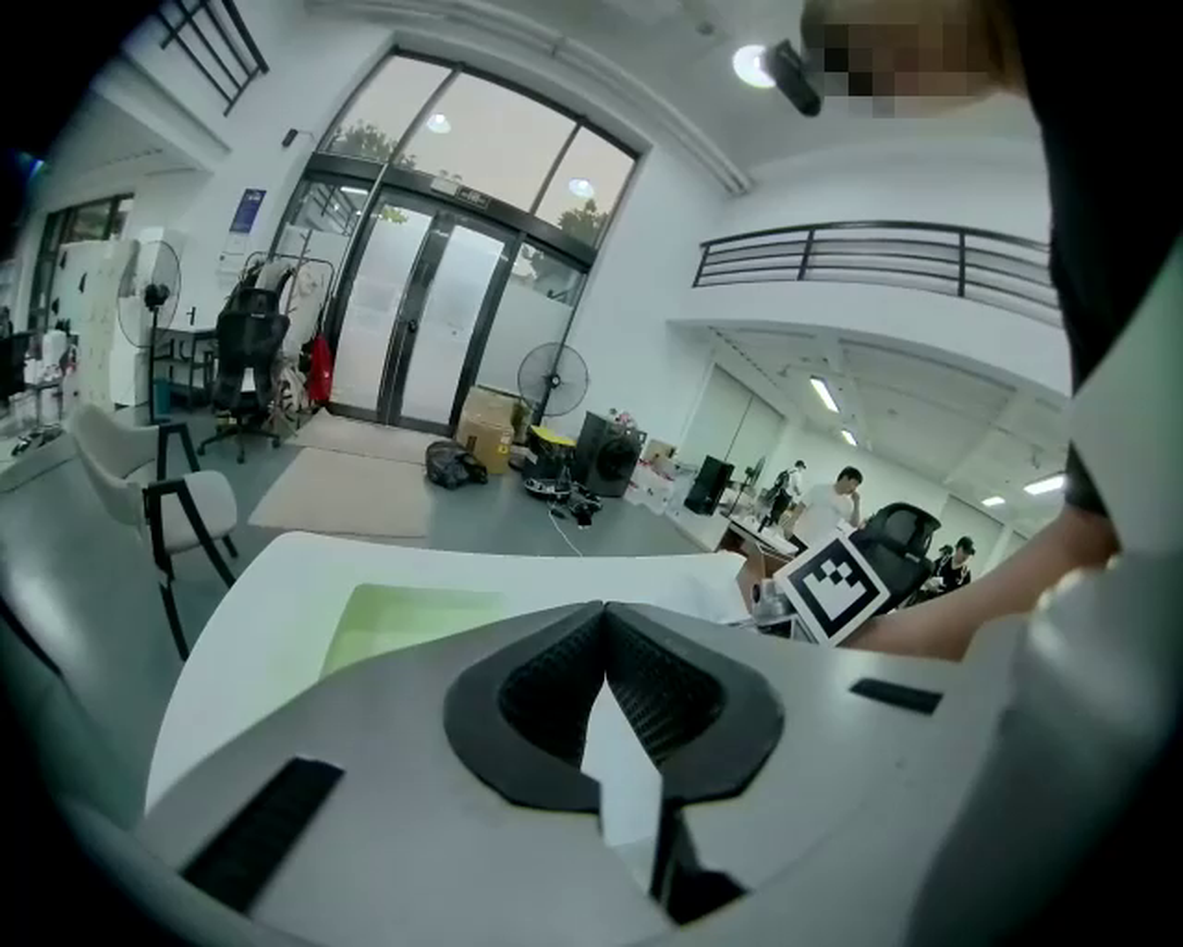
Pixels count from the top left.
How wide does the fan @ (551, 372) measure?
Around 0.77 m, I'd say.
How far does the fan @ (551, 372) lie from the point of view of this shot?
Close to 2.91 m.
